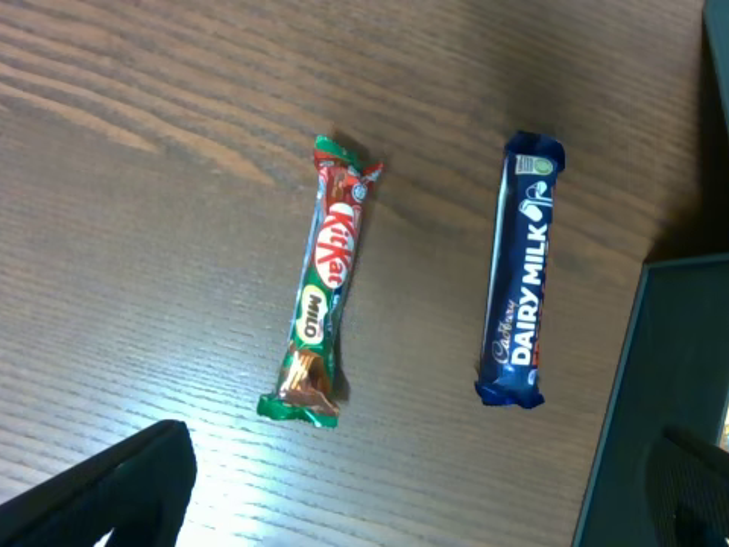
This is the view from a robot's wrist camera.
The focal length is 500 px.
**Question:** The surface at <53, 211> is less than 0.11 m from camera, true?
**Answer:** no

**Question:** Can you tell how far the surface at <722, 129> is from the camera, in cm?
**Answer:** 28.0

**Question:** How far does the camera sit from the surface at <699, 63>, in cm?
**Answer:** 28.1

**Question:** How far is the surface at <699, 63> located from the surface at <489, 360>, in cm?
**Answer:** 22.6

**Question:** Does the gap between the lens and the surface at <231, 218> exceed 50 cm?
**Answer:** no

